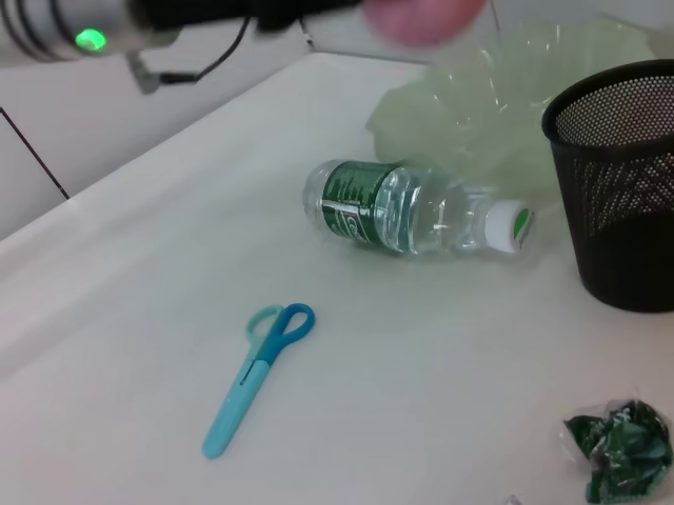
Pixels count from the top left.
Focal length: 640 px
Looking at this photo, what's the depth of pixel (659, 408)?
29.1 cm
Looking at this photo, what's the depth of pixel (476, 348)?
36.1 cm
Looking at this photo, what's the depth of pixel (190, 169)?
75.3 cm
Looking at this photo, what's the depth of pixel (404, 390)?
35.7 cm
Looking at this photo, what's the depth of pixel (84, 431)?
43.6 cm
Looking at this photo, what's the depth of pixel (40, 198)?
83.4 cm
